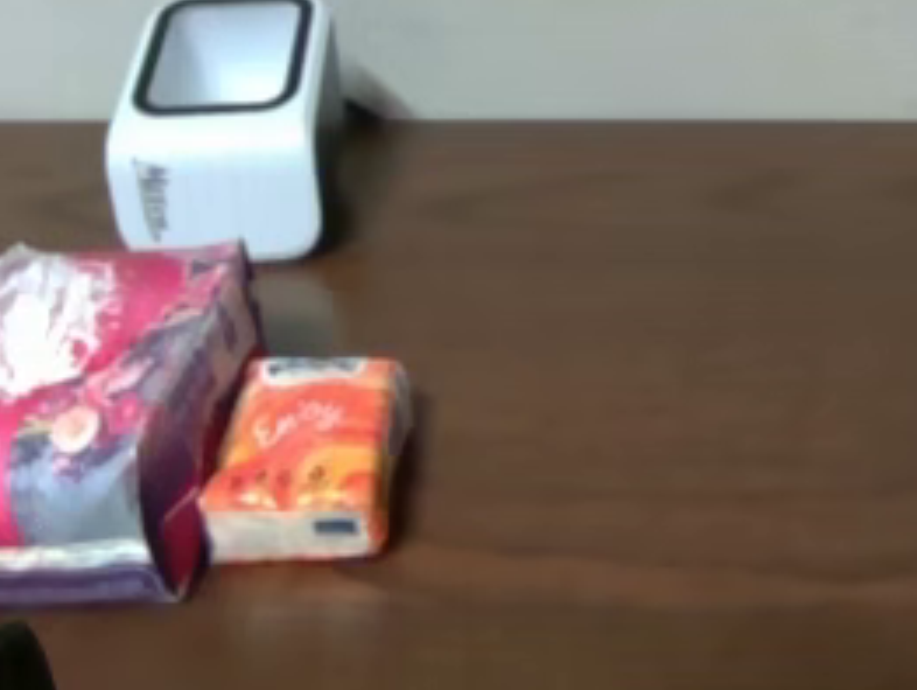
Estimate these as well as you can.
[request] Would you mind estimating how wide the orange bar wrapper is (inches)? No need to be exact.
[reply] My estimate is 2 inches.
